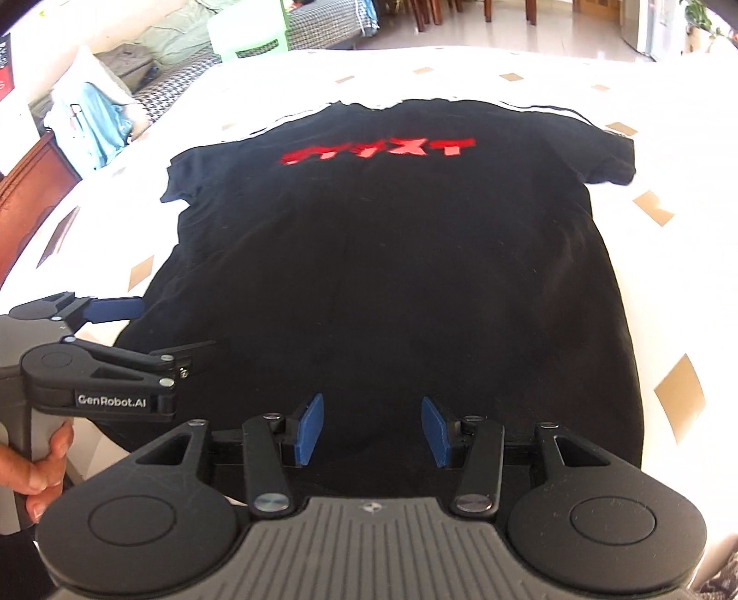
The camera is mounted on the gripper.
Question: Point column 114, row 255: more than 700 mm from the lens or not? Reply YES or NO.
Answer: NO.

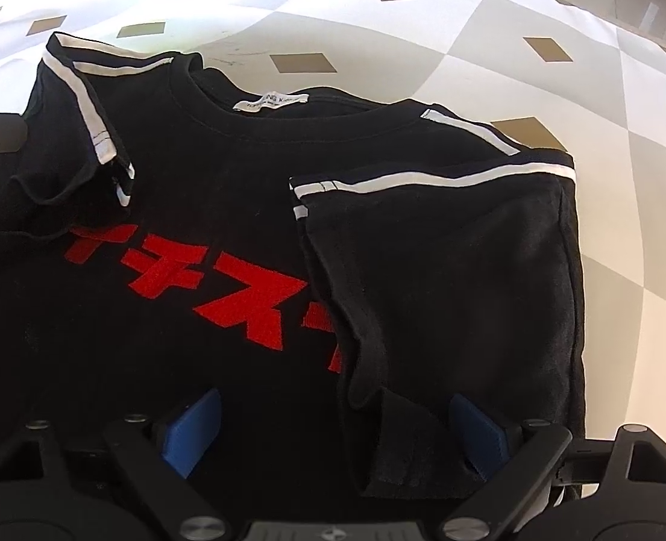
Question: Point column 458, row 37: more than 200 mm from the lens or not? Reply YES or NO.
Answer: YES.

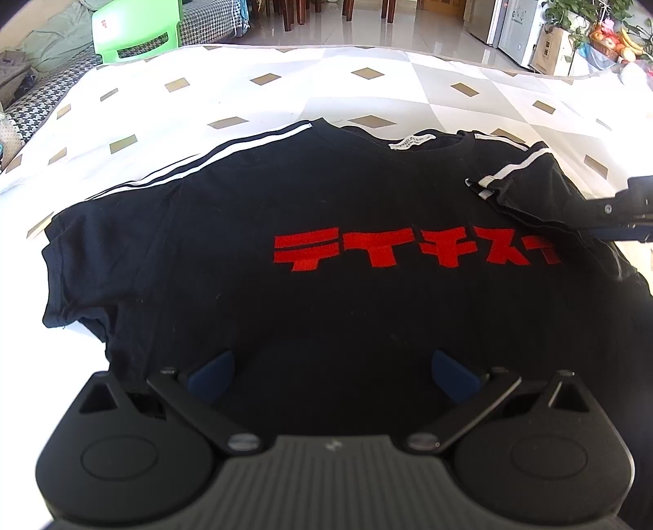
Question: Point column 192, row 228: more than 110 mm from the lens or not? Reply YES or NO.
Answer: YES.

